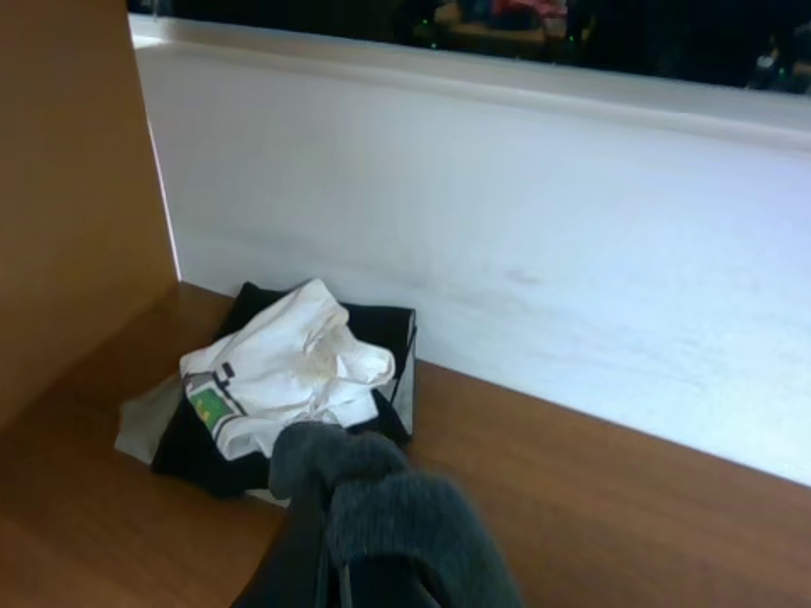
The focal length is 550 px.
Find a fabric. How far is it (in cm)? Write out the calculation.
Position in the image: (289, 372)
Endpoints: (210, 428), (357, 339)
Span in pixels = √((357 - 210)² + (428 - 339)²) = 172 px
True span ≈ 18.9 cm
Distance = focal length × true span / span in pixels = 550 × 18.9 / 172 = 60.4 cm
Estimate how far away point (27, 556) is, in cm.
53.4
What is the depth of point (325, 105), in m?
0.618
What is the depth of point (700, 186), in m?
0.497
